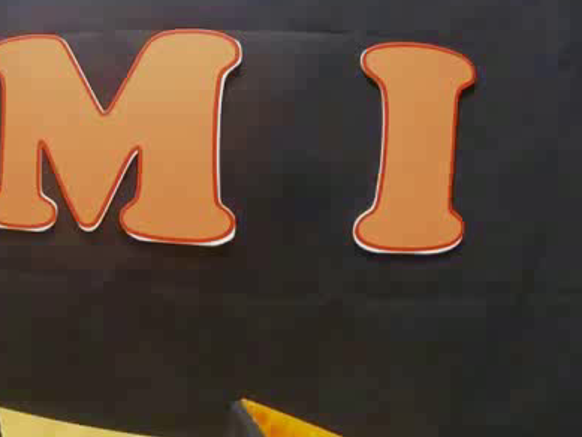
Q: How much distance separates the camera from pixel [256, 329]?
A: 64.6 cm.
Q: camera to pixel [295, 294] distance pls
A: 63.9 cm.
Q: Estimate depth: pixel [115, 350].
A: 64.2 cm.
